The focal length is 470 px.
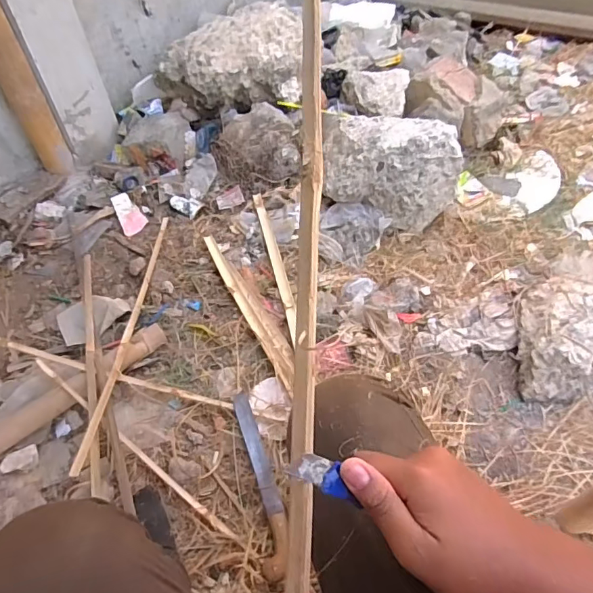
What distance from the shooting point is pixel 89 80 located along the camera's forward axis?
1307 mm

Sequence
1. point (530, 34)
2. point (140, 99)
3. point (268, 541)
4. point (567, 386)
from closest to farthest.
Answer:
point (268, 541)
point (567, 386)
point (140, 99)
point (530, 34)

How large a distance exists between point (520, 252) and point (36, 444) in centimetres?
114.1

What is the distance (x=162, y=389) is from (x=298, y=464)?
66.8 cm

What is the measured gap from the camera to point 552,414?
897 millimetres

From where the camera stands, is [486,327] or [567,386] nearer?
[567,386]

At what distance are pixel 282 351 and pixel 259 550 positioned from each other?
37.9cm

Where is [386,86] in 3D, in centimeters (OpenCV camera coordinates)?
(24.5, -58.2, 135.2)

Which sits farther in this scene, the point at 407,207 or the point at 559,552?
the point at 407,207

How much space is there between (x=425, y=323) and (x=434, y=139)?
404 mm

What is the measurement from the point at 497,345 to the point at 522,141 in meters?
0.69

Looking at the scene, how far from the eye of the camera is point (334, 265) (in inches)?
44.65

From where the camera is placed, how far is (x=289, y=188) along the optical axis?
50.17 inches

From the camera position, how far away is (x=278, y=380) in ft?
3.03

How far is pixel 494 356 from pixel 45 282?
1052 millimetres

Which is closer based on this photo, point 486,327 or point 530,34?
point 486,327

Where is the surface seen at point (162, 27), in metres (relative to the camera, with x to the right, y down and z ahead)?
(-0.420, -0.829, 1.468)

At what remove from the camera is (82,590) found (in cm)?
27.9

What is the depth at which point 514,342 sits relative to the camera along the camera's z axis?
980 mm

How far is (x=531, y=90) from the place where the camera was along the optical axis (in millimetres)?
1518

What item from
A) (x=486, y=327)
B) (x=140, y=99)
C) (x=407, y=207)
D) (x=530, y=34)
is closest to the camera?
(x=486, y=327)

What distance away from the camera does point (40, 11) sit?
114.0 centimetres

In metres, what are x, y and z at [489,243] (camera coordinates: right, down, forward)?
(0.462, -0.126, 1.175)
